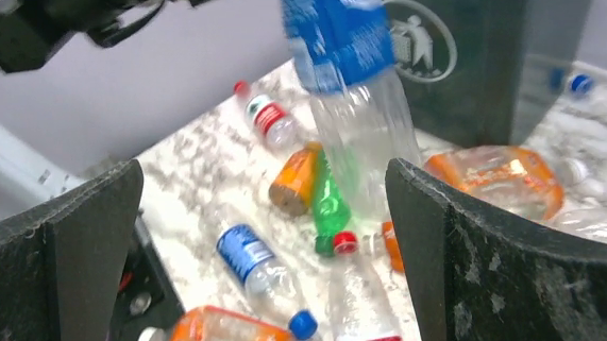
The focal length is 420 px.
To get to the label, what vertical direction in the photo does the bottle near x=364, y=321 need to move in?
Up
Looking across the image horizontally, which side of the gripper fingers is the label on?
Left
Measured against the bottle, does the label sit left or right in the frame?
Left
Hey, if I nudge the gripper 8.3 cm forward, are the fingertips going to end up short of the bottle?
Nope
